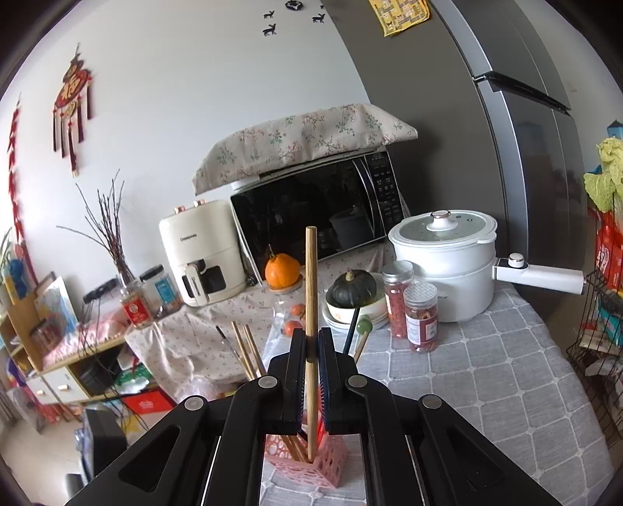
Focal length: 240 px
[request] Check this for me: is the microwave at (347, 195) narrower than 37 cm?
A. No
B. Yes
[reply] B.
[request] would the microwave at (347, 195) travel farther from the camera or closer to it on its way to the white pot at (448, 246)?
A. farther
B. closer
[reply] B.
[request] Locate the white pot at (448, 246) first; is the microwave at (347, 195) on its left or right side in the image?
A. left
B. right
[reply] A.
